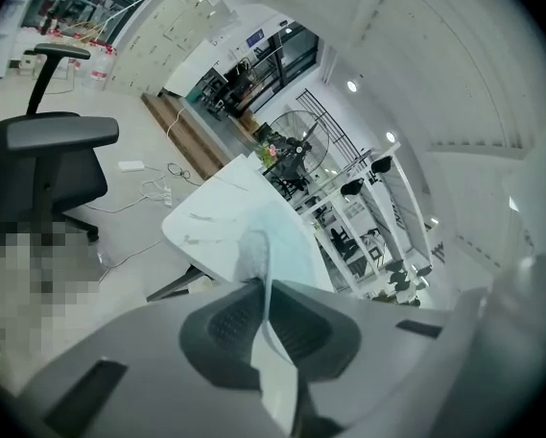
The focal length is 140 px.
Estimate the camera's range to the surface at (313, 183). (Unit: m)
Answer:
2.69
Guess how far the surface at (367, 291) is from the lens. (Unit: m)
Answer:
2.41
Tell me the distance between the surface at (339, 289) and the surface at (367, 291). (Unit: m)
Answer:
0.55
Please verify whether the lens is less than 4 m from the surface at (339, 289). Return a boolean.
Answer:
True
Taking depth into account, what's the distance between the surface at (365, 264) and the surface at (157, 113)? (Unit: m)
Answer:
6.47
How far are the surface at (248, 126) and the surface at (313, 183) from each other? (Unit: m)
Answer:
3.82
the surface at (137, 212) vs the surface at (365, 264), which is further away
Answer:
surface at (365, 264)
